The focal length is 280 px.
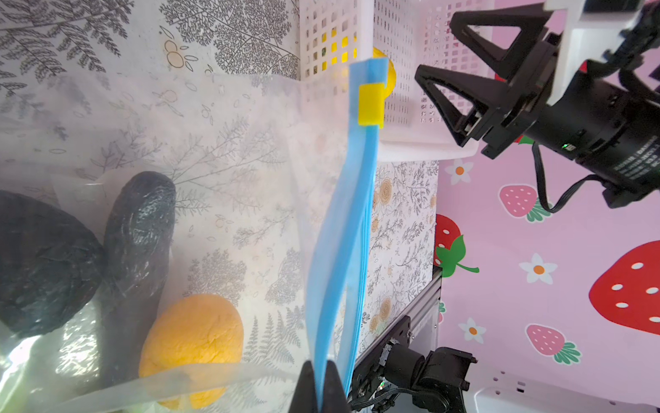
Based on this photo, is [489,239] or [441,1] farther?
[489,239]

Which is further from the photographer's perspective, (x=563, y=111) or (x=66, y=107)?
(x=563, y=111)

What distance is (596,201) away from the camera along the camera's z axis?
0.540 metres

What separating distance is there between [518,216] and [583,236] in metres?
0.109

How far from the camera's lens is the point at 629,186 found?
24.0 cm

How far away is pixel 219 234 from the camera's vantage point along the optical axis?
0.787ft

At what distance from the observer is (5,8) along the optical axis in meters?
0.137

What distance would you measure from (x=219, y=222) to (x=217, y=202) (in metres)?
0.016

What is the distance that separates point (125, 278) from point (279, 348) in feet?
0.616

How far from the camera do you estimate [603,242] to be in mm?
542

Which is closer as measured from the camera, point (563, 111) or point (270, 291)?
point (563, 111)

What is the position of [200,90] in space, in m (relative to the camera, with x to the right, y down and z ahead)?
(-0.100, -0.083, 0.215)

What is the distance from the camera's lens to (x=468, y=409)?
0.400 metres

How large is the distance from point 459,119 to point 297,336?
0.281 meters

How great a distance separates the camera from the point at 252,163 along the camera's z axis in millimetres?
259

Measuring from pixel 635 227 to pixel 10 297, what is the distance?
2.555 feet

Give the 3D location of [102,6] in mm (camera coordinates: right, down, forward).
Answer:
(-136, -111, 165)

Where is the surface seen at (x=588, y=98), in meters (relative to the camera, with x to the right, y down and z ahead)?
(0.198, -0.077, 0.227)

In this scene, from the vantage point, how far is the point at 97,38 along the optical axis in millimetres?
165

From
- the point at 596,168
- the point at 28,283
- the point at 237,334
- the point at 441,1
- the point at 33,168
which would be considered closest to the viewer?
the point at 28,283

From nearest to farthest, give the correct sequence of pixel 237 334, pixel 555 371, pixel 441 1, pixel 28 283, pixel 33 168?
pixel 28 283 → pixel 33 168 → pixel 237 334 → pixel 441 1 → pixel 555 371

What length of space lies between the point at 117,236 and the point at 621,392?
0.866 meters

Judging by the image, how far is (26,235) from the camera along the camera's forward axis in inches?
4.84
